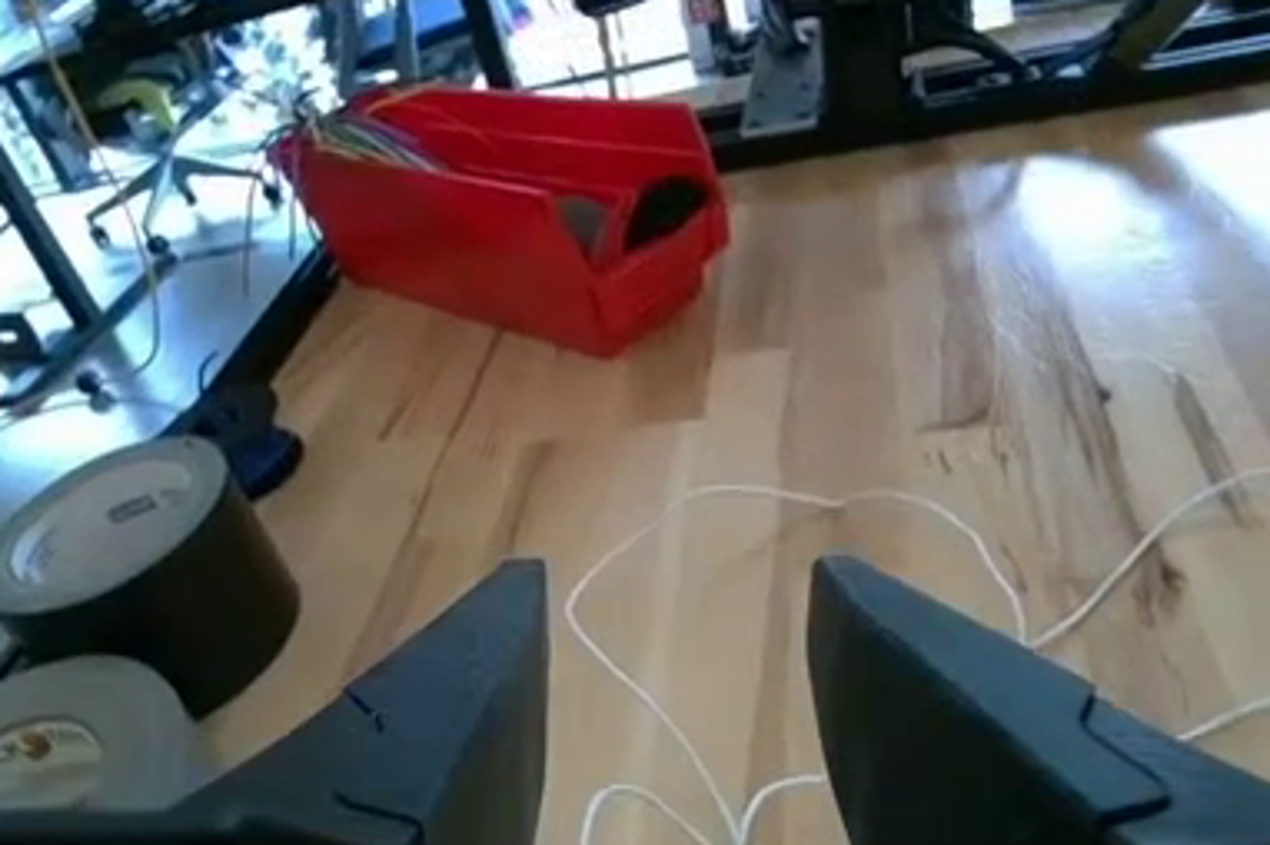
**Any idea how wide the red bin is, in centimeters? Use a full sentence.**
The width of the red bin is 14.1 cm.

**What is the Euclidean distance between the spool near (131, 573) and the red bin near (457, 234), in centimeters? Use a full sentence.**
A straight line from the spool near (131, 573) to the red bin near (457, 234) would be 27.2 cm long.

